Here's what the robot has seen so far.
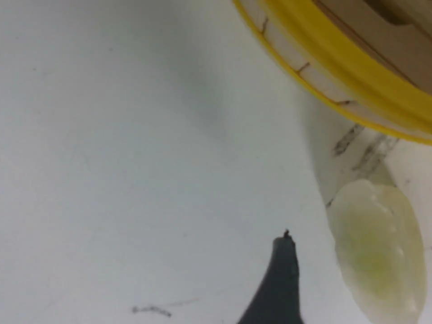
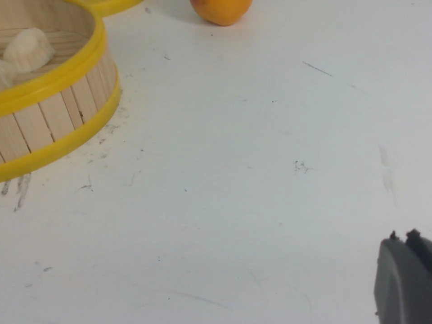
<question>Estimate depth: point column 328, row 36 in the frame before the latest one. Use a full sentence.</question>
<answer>The z-distance from the camera to point column 328, row 36 in the frame before the latest one is 96 mm.</answer>
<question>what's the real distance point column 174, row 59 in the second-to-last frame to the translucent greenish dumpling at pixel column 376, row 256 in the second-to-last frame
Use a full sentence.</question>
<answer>The Euclidean distance from point column 174, row 59 in the second-to-last frame to the translucent greenish dumpling at pixel column 376, row 256 in the second-to-last frame measures 108 mm.</answer>
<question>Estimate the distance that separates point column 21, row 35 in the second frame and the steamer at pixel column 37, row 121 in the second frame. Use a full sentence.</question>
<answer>Going straight from point column 21, row 35 in the second frame to the steamer at pixel column 37, row 121 in the second frame covers 120 mm.</answer>
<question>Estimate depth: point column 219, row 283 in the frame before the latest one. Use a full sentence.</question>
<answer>Relative to the camera, point column 219, row 283 in the frame before the latest one sits at a depth of 171 mm.</answer>
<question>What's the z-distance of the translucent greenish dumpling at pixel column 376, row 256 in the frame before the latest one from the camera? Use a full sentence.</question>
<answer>Measured from the camera, the translucent greenish dumpling at pixel column 376, row 256 in the frame before the latest one is 146 mm away.</answer>
